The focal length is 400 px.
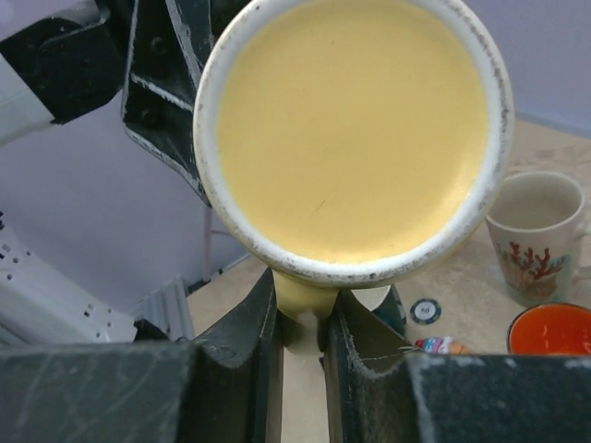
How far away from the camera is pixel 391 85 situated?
0.233ft

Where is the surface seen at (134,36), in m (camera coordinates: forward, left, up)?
(0.164, 0.065, 0.075)

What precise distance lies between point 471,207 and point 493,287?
48.9 cm

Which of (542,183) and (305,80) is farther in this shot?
(542,183)

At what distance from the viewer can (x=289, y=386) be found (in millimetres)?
524

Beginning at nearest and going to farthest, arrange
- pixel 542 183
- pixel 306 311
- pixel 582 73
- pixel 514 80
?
pixel 306 311 → pixel 542 183 → pixel 582 73 → pixel 514 80

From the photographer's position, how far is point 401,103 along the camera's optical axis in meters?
0.071

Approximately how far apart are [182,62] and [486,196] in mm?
145

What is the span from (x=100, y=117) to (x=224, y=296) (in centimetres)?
36.0

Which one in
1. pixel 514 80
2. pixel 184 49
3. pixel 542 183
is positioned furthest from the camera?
pixel 514 80

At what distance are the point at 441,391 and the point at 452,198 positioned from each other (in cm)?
4.7

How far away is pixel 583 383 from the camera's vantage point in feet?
0.104

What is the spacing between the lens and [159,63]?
6.70 inches

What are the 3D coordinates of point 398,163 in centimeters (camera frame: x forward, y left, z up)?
(7.2, -1.9, 1.0)

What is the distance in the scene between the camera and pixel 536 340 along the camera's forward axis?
1.217 ft

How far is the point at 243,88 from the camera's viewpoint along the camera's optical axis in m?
0.072

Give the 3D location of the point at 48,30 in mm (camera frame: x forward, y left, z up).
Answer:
(239, 145, 112)

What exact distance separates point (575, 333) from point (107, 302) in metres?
0.766

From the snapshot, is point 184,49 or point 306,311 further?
point 184,49

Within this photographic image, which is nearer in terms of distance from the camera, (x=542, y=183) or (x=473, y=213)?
(x=473, y=213)

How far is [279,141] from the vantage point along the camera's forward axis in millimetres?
73

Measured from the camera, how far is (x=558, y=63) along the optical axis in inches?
24.91
